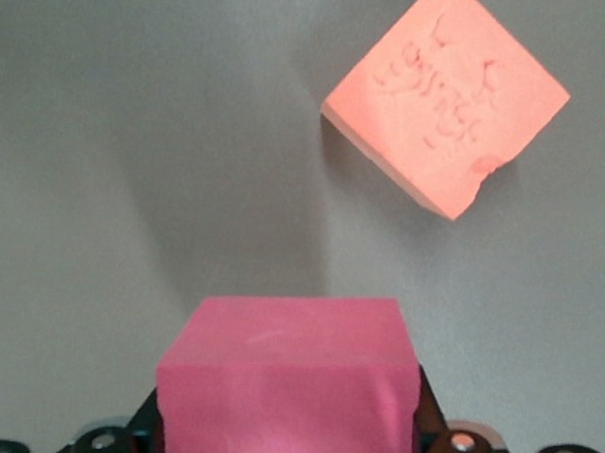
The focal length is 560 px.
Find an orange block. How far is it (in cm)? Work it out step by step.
Pixel: (447, 97)
Opposite edges: (380, 38), (508, 161)
Size in pixels = √((508 − 380)² + (161 − 38)²) = 178 px
True size ≈ 6.1 cm
Depth = focal length × true size ÷ size in pixels = 560 × 6.1 ÷ 178 = 19.2 cm
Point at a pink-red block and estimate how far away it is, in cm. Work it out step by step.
Pixel: (291, 394)
Opposite edges: (164, 419), (413, 419)
Size in pixels = 413 − 164 = 249 px
True size ≈ 5.6 cm
Depth = focal length × true size ÷ size in pixels = 560 × 5.6 ÷ 249 = 12.6 cm
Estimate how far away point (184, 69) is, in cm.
24.0
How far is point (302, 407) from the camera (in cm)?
12.3
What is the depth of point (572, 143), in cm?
25.3
